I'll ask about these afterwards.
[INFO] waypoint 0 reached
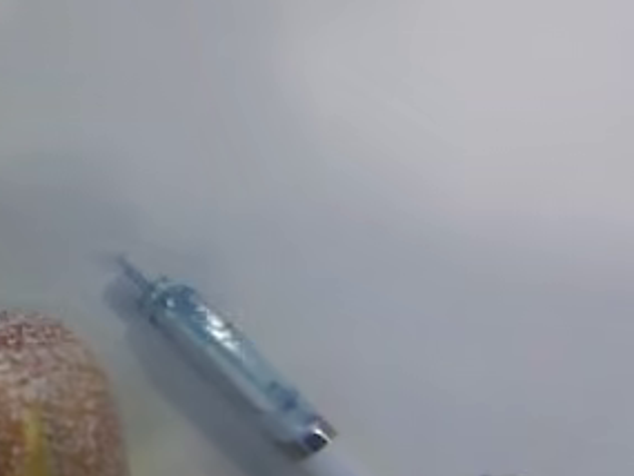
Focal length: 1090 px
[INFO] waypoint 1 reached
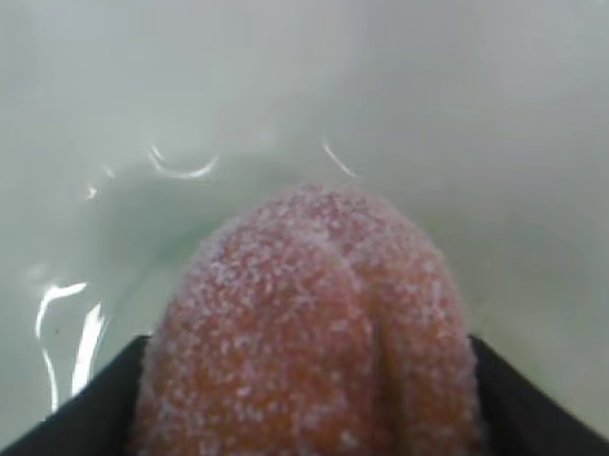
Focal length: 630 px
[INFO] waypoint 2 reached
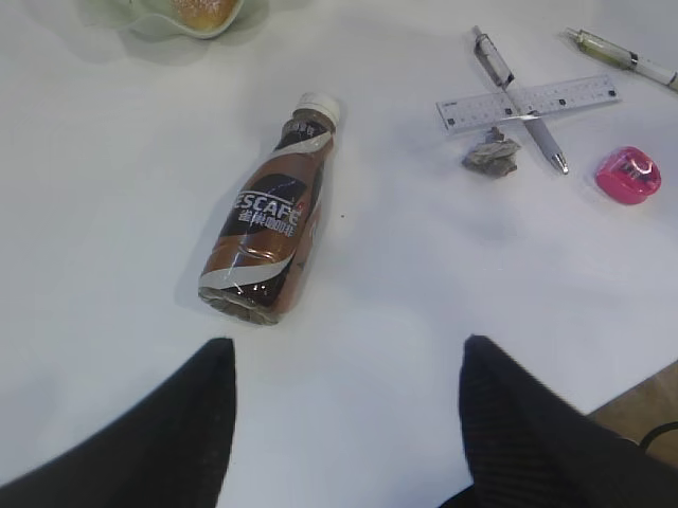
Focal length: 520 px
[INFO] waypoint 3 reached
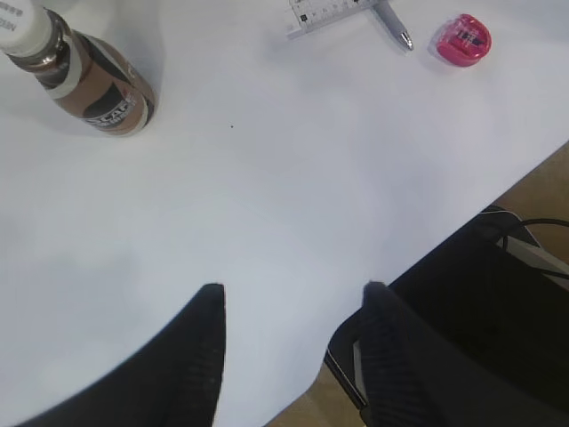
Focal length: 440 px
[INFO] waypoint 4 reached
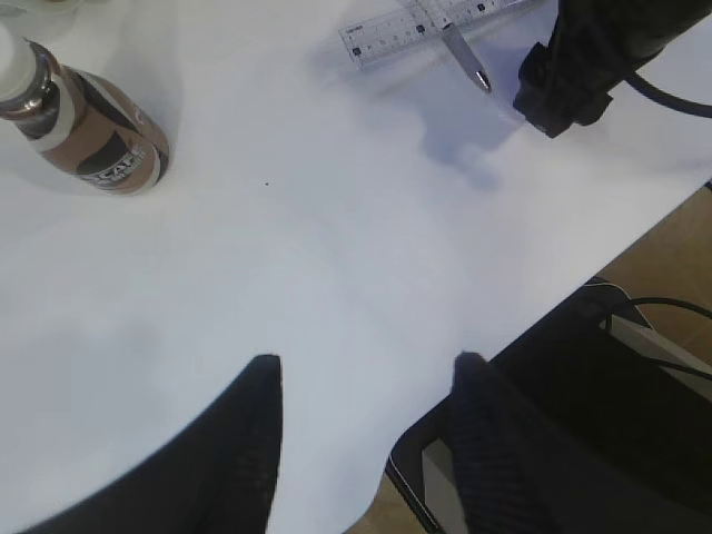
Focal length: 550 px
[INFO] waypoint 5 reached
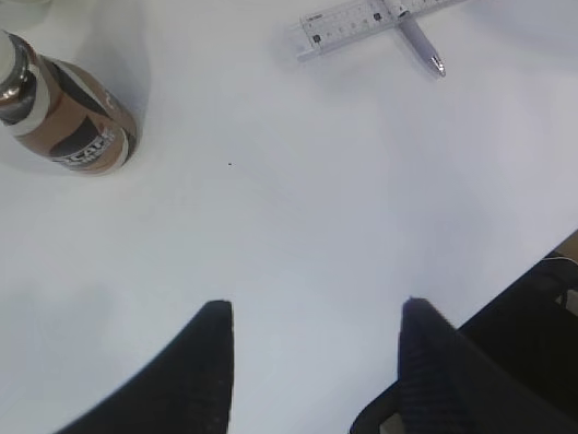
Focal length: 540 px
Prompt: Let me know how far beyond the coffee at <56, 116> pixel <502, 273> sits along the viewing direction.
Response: about 9.1 centimeters

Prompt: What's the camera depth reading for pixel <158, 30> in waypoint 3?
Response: about 39.6 centimeters

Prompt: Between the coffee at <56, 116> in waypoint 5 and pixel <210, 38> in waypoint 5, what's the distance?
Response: about 15.2 centimeters

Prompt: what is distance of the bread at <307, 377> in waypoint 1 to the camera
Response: about 8.4 centimeters

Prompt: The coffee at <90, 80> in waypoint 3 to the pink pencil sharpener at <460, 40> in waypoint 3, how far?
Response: about 29.7 centimeters

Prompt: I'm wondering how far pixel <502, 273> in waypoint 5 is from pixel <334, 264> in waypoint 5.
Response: about 11.9 centimeters

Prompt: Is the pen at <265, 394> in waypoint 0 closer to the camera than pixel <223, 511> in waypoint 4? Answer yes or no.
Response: no

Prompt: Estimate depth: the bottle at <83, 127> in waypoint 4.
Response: about 27.9 centimeters

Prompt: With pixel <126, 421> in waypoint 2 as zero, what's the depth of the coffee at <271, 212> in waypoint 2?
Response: about 23.6 centimeters

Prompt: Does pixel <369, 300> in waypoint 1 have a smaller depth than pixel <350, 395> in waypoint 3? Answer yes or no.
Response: yes

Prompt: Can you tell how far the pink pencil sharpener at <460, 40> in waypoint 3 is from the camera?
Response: about 37.6 centimeters

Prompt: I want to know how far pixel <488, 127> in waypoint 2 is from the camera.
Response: about 41.5 centimeters

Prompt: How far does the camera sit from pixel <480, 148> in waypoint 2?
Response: about 39.3 centimeters

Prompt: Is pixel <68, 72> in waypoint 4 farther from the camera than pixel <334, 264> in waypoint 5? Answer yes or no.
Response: no

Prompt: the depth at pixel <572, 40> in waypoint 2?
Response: about 45.1 centimeters

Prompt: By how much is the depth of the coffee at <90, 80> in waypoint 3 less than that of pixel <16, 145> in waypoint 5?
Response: 11.0 centimeters

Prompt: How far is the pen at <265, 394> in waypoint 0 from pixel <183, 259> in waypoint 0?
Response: about 4.2 centimeters

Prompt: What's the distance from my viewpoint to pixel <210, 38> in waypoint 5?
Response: about 40.4 centimeters

